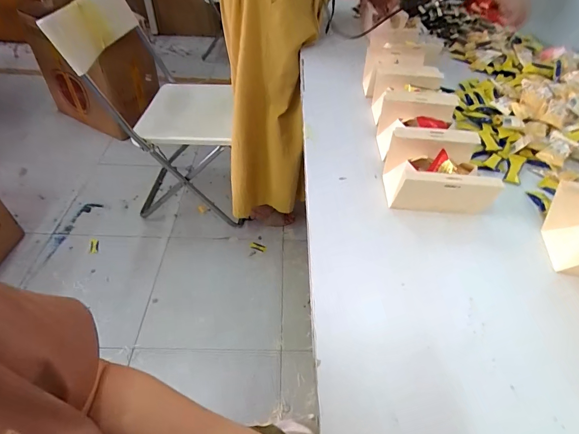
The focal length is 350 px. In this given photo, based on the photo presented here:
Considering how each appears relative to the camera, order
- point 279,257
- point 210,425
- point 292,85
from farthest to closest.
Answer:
1. point 279,257
2. point 292,85
3. point 210,425

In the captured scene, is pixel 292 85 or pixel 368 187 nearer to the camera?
pixel 368 187

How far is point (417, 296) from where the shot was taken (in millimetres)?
414

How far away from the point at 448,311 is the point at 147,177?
5.039 ft

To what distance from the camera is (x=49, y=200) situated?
1.425 meters

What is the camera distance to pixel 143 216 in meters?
1.366

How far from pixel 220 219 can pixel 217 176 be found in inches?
9.88

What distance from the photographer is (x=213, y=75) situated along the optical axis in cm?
242.8

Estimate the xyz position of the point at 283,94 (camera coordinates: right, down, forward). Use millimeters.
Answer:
(-18, -368, 1066)

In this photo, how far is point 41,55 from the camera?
5.118 feet

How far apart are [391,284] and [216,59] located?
2284 mm

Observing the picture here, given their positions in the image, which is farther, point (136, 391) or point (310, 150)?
point (310, 150)

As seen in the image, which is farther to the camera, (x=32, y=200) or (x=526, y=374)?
(x=32, y=200)

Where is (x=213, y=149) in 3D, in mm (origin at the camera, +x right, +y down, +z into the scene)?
(-248, -221, 1158)

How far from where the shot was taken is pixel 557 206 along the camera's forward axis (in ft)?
1.579

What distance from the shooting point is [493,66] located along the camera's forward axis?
860 mm

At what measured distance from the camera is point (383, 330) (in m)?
0.381

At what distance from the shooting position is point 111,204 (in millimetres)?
1420

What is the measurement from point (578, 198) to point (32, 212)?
168.7cm

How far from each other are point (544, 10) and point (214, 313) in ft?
4.106

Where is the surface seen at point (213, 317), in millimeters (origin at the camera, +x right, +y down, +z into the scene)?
(-247, 329, 1152)

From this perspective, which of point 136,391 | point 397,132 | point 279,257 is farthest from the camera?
point 279,257
